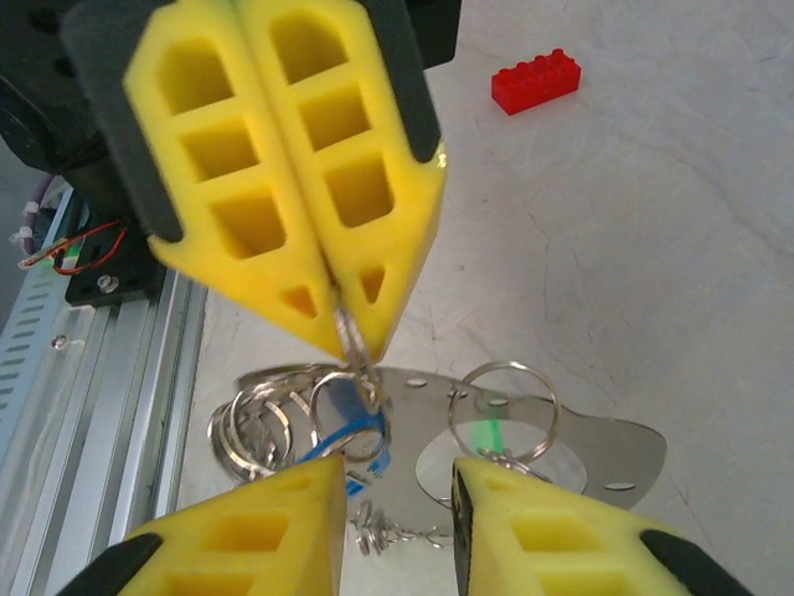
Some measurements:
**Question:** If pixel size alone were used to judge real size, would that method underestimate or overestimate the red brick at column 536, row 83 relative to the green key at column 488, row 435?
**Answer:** Underestimate.

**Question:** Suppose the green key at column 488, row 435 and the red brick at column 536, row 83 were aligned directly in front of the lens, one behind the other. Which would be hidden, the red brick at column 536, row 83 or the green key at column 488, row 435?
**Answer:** The red brick.

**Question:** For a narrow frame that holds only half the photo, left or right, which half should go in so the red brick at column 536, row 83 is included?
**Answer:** Right.

